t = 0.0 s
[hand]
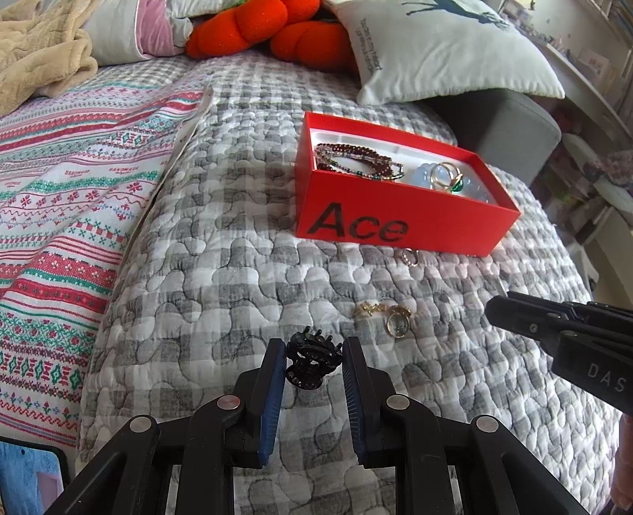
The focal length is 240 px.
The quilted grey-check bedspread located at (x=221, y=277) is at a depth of 17 cm.
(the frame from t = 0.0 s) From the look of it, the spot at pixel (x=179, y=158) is 27 cm from the camera.
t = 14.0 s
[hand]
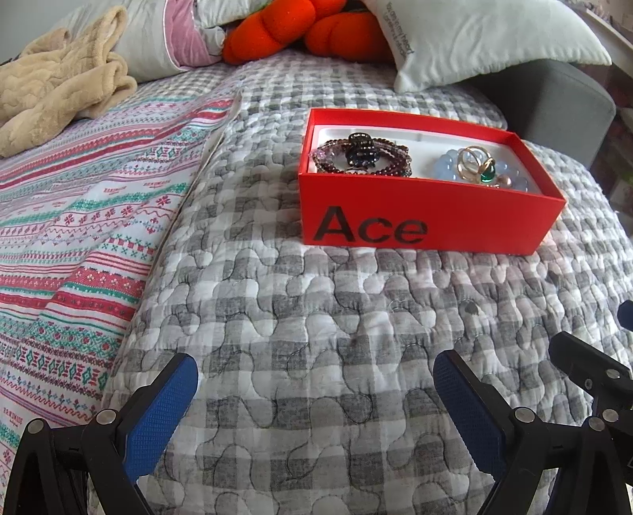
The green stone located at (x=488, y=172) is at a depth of 17 cm.
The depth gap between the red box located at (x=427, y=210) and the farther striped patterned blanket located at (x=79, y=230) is 12 cm.
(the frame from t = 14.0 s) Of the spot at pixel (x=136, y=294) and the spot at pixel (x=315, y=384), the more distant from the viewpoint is the spot at pixel (x=136, y=294).
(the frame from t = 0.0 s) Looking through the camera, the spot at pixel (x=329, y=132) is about 23 cm away.
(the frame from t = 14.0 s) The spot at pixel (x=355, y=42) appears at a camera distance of 46 cm.
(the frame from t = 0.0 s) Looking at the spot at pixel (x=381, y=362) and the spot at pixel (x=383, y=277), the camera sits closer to the spot at pixel (x=381, y=362).
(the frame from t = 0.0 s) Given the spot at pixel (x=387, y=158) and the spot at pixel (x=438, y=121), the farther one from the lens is the spot at pixel (x=438, y=121).
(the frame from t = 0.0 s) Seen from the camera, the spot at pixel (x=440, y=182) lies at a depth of 22 cm.
